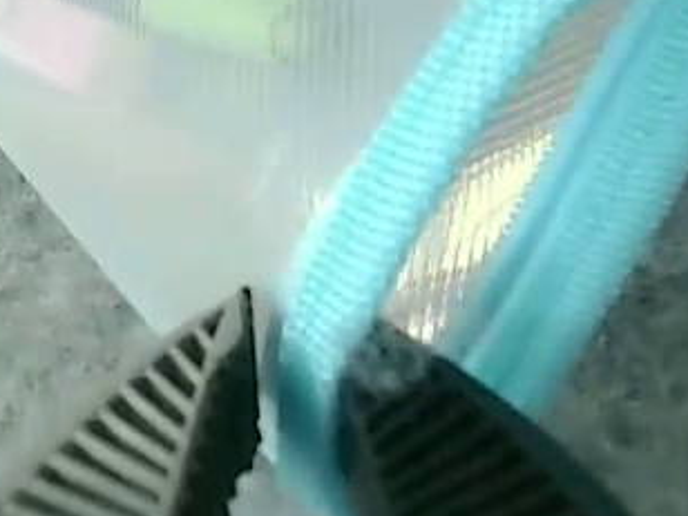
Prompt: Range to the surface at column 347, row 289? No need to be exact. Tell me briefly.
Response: The z-distance from the camera to the surface at column 347, row 289 is 0.11 m.

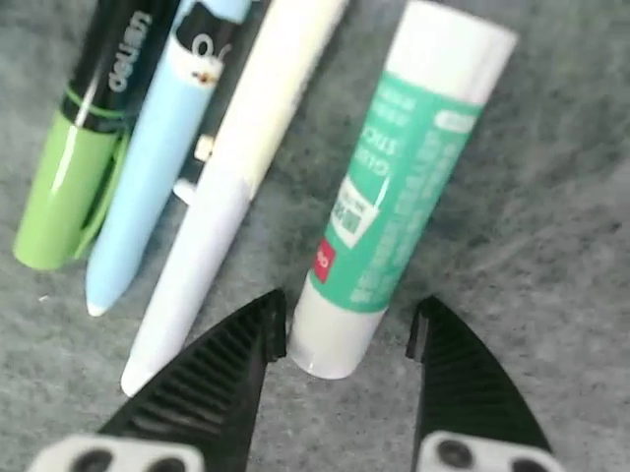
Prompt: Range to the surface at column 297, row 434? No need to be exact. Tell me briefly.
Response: The z-distance from the camera to the surface at column 297, row 434 is 0.15 m.

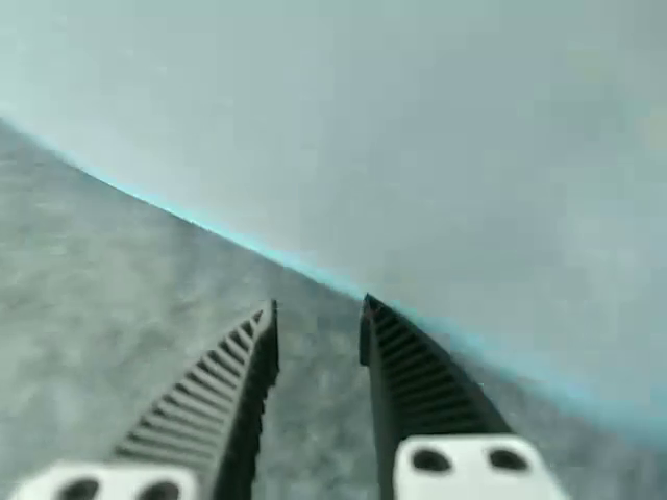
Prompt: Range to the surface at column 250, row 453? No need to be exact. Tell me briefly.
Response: The z-distance from the camera to the surface at column 250, row 453 is 0.10 m.

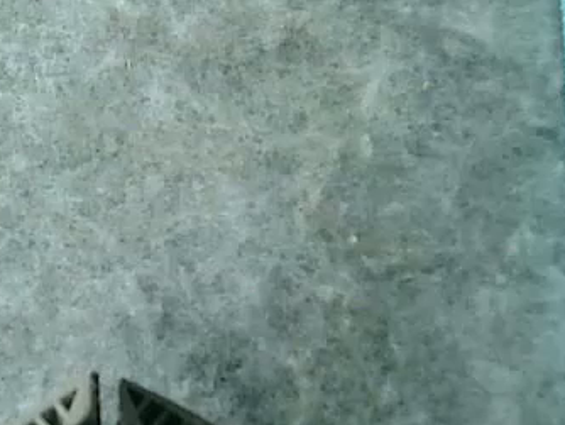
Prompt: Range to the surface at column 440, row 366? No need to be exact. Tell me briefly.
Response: The z-distance from the camera to the surface at column 440, row 366 is 0.15 m.

